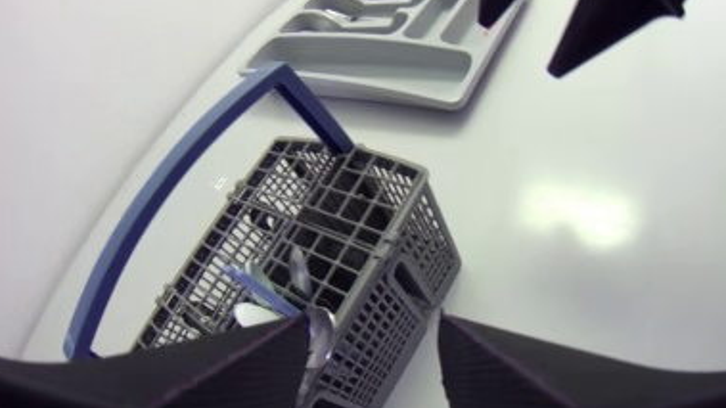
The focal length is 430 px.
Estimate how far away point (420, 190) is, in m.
0.264
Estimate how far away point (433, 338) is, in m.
0.331
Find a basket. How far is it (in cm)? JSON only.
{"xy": [330, 198], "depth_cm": 28.9}
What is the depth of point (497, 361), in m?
0.068
